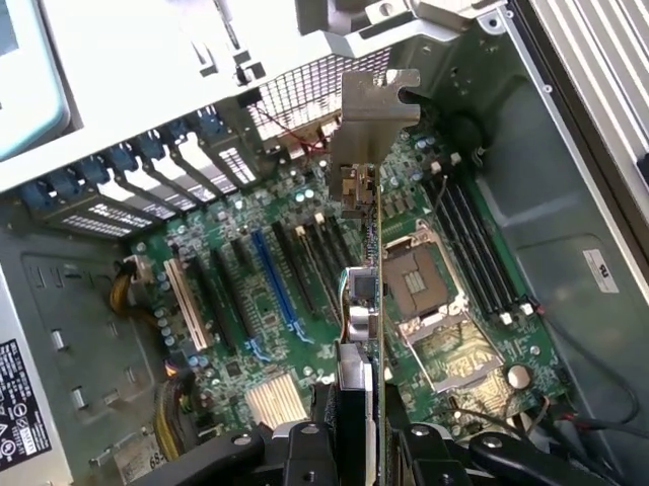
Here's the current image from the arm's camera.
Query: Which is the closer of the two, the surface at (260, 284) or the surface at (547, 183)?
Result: surface at (547, 183)
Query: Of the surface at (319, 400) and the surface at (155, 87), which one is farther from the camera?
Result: surface at (155, 87)
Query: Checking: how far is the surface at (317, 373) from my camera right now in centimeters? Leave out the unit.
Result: 35.8
